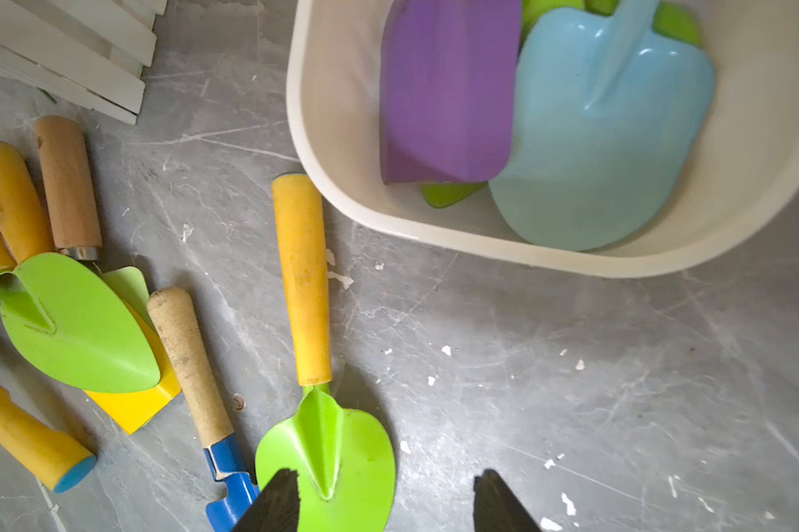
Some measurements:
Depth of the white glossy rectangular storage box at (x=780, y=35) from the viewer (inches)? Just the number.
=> 4.0
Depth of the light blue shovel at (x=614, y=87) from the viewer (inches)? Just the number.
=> 5.5
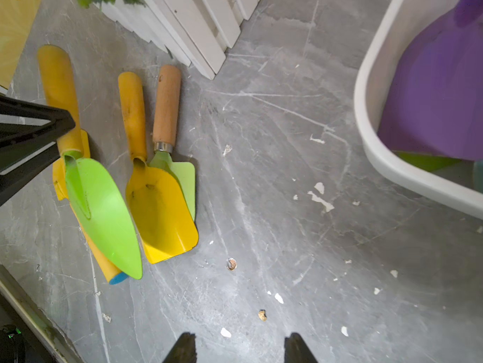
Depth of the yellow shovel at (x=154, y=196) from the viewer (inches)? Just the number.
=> 9.2
